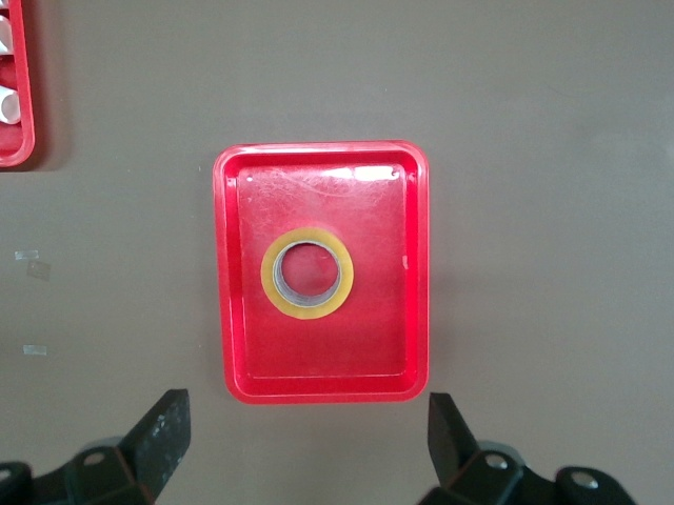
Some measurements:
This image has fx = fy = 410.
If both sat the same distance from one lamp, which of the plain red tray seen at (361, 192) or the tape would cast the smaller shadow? the tape
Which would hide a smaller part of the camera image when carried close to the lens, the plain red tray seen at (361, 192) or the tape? the tape
